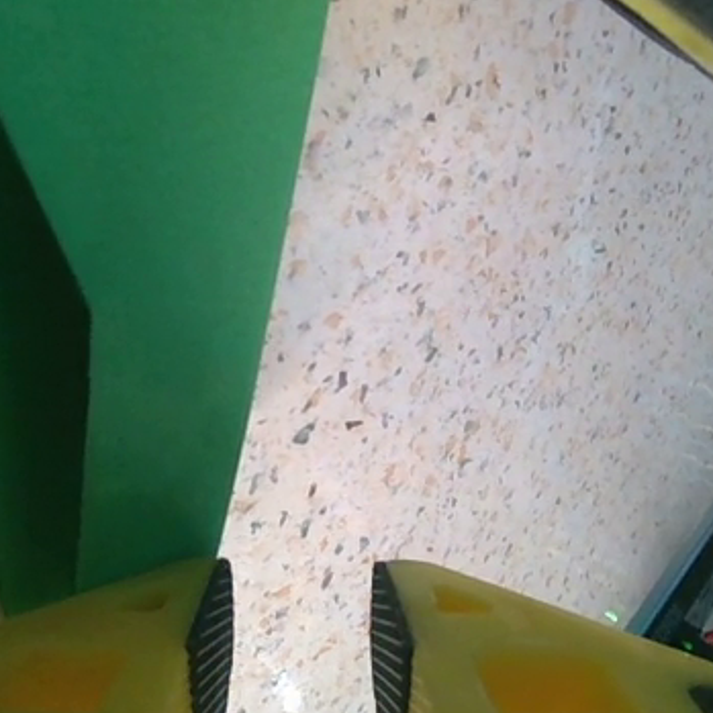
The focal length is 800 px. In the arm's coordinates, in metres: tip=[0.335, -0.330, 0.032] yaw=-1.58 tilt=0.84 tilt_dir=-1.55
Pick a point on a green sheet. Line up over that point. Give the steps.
Green sheet: pixel (82, 1)
Where the gripper would land: (210, 534)
Gap right in the image: about -0.011 m
Gap up in the image: about 0.065 m
Image right, in the arm's axes = (cos(yaw), sin(yaw)) = (cos(-1.58), sin(-1.58)) = (-0.009, -1.000)
Image up, in the arm's axes = (-sin(yaw), cos(yaw)) = (1.000, -0.009)
Move = gap right * image right + gap up * image up = -0.011 * (-0.009, -1.000) + 0.065 * (1.000, -0.009) = (0.065, 0.010) m
Target = tip + move = (0.335, -0.330) + (0.065, 0.010) = (0.400, -0.320) m
Length of the move = sqrt(0.065^2 + 0.010^2) = 0.066 m
Lined up before moving (within 0.02 m)? 0.066 >= 0.02, so no
